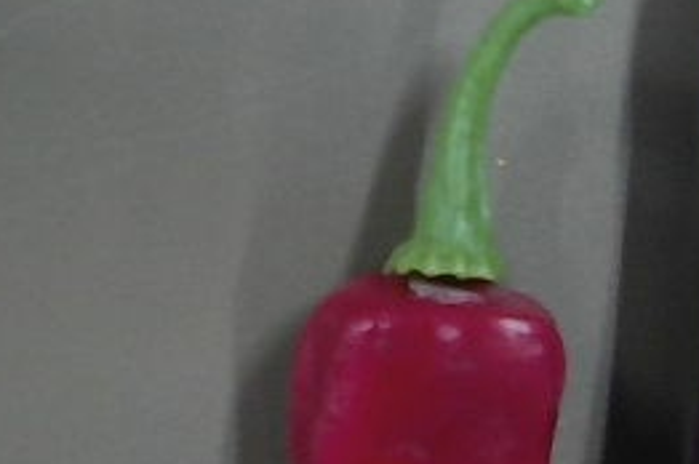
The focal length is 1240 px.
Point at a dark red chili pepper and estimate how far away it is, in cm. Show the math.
Position in the image: (428, 369)
Edges: (311, 322), (559, 340)
Size in the image = √((559 - 311)² + (340 - 322)²) = 249 px
Actual size ≈ 3.6 cm
Distance = focal length × actual size / size in the image = 1240 × 3.6 / 249 = 17.9 cm
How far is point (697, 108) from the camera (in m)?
0.214
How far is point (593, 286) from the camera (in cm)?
21.0
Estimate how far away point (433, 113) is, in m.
0.209
